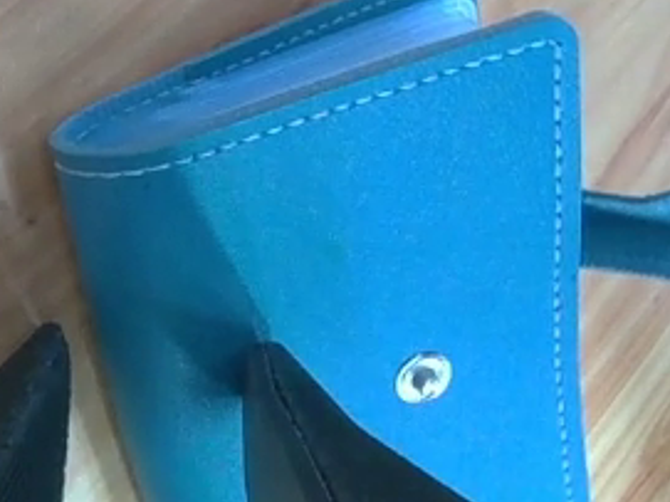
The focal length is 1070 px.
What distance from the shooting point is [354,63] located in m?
0.149

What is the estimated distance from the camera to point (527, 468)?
18.0 cm

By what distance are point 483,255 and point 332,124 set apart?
0.033 m

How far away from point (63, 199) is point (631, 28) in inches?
5.48

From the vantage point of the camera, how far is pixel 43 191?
141 millimetres

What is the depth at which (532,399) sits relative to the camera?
6.83 inches

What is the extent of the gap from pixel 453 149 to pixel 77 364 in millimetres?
61

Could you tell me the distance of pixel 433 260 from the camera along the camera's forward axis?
152 mm

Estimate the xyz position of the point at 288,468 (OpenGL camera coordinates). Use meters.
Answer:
(-0.005, -0.020, -0.099)

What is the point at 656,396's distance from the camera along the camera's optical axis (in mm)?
289

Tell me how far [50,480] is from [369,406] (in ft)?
0.178

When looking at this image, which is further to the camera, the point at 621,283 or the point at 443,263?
the point at 621,283

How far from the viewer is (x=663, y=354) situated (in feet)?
0.936

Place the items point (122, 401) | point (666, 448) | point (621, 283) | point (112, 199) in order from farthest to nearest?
point (666, 448)
point (621, 283)
point (122, 401)
point (112, 199)

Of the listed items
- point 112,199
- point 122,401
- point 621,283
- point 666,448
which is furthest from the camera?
point 666,448

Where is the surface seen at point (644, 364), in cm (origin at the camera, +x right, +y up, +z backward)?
(7.5, -2.8, -28.0)

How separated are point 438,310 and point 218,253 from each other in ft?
0.119

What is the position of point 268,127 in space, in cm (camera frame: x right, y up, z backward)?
(-0.9, 1.5, -13.2)

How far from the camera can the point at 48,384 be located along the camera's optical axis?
0.402 ft

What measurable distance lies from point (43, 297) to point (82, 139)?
2.5 centimetres

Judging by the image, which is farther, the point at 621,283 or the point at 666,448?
the point at 666,448

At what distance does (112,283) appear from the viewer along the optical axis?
0.140 meters

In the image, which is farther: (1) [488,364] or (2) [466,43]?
(1) [488,364]
